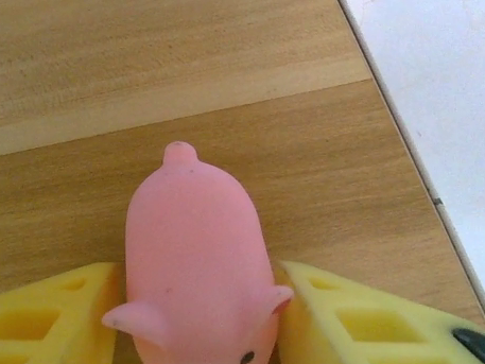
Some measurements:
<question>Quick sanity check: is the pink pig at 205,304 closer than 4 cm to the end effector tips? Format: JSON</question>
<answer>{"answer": true}</answer>
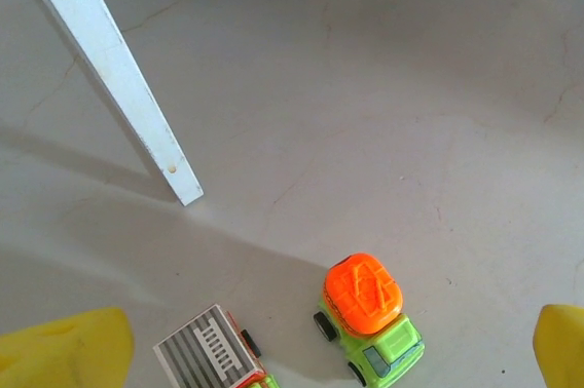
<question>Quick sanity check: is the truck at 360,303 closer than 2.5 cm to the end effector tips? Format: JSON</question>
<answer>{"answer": false}</answer>
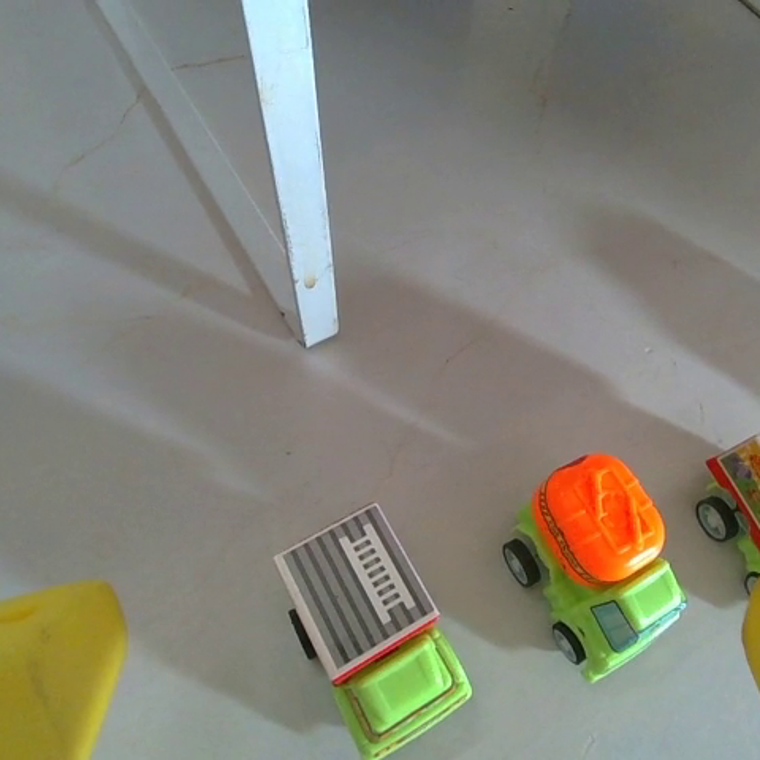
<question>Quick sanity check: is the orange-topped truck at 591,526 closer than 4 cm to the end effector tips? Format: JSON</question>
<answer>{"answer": false}</answer>
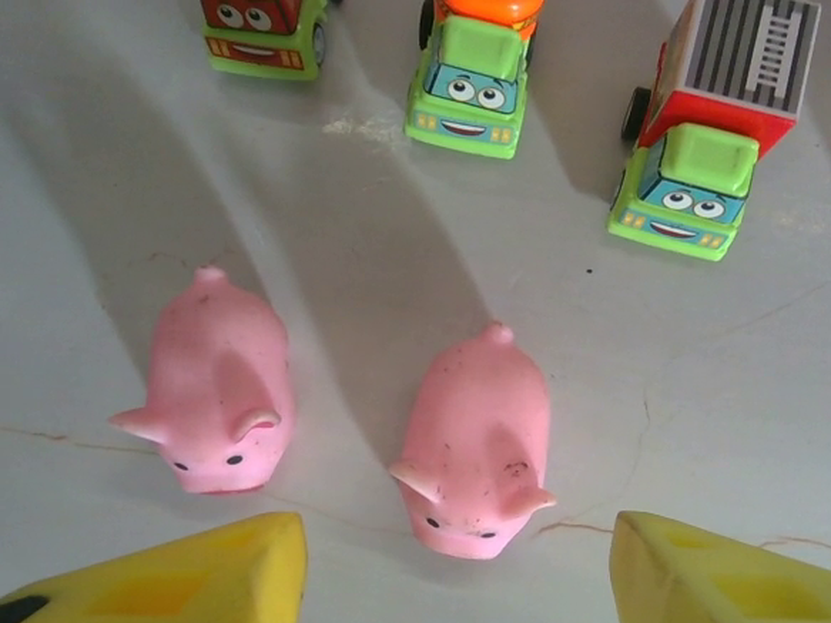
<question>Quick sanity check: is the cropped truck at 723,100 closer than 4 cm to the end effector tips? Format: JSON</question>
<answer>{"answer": false}</answer>
